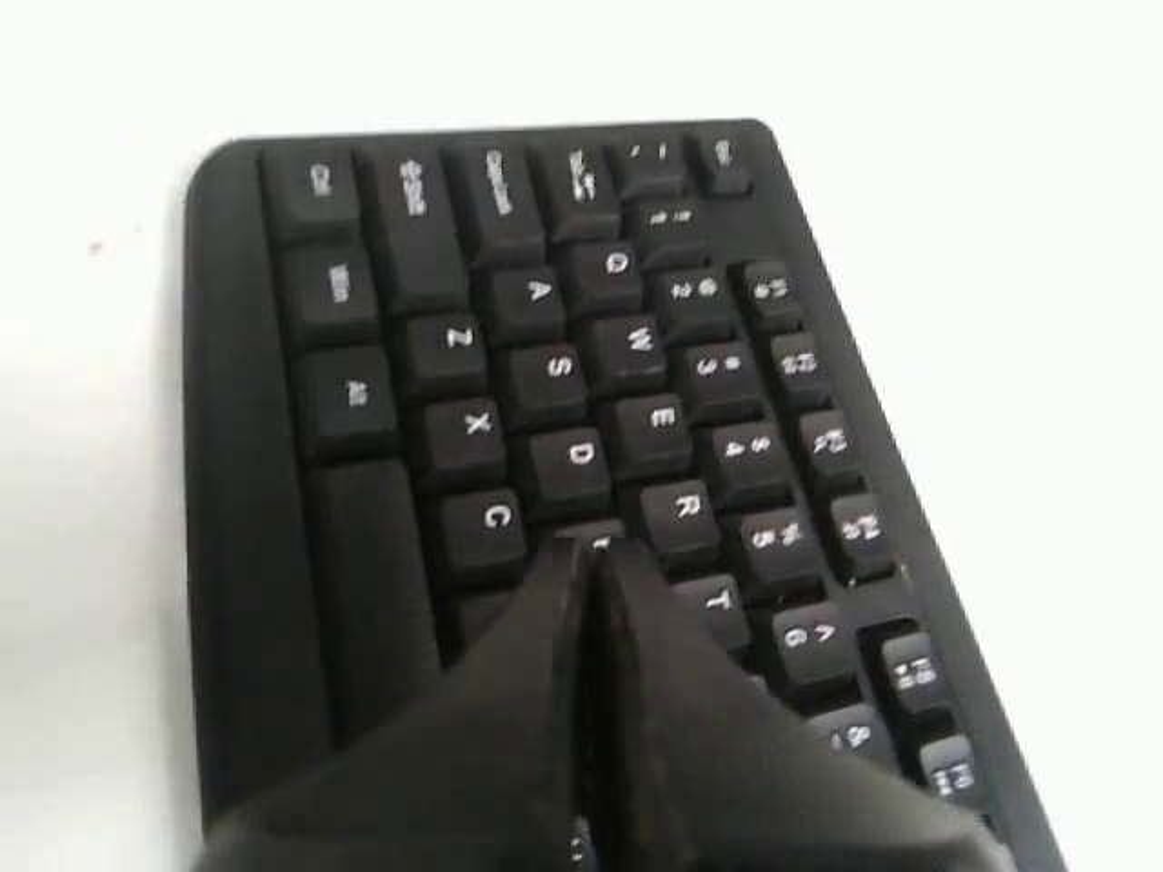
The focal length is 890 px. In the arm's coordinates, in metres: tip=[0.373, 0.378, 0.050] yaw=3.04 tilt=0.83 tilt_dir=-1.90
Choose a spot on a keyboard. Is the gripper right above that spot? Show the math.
Keyboard: pixel (475, 346)
Spot straight below the gripper: (506, 704)
Error right in the picture ≈ -0.014 m
Error up in the picture ≈ 0.066 m
Picture right, in the arm's axes = (cos(yaw), sin(yaw)) = (cos(3.04), sin(3.04)) = (-0.995, 0.101)
Picture up, in the arm's axes = (-sin(yaw), cos(yaw)) = (-0.101, -0.995)
Move = error right · picture right + error up · picture up = -0.014 · (-0.995, 0.101) + 0.066 · (-0.101, -0.995) = (0.007, -0.067) m
Target = tip + move = (0.373, 0.378) + (0.007, -0.067) = (0.380, 0.311) m
Length of the move = √(0.007² + (-0.067)²) = 0.067 m
Lined up (within 0.02 m)? 0.067 ≥ 0.02, so no
